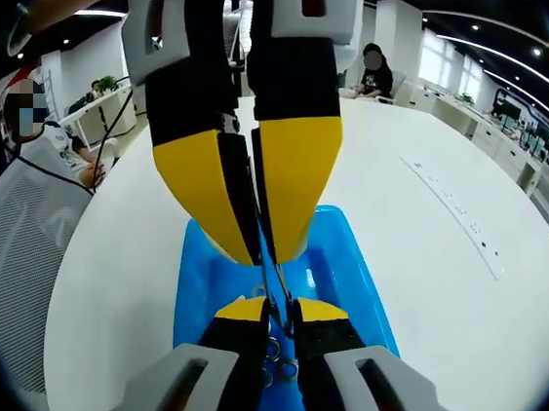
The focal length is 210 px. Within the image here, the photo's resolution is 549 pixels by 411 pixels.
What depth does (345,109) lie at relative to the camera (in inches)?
21.82

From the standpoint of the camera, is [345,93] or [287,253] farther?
[345,93]

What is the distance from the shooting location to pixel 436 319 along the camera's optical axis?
12.5cm

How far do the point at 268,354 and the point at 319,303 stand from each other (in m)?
0.069

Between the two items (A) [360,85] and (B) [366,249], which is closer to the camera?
(B) [366,249]

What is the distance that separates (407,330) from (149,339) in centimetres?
21.8

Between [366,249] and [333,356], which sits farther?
[366,249]

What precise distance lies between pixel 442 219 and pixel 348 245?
7.94 inches

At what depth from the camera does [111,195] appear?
25.6 cm

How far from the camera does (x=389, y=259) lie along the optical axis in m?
0.182

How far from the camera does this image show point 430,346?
108mm

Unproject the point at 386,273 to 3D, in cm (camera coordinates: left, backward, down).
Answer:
(-10.8, -17.1, 6.6)

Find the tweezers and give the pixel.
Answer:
(283, 283)

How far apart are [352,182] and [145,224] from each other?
0.279 m

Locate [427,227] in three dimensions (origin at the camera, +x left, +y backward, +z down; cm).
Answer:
(-19.7, -21.1, 2.8)

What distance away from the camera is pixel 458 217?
219 millimetres

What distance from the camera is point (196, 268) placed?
14.1 cm

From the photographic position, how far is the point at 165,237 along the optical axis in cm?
20.3
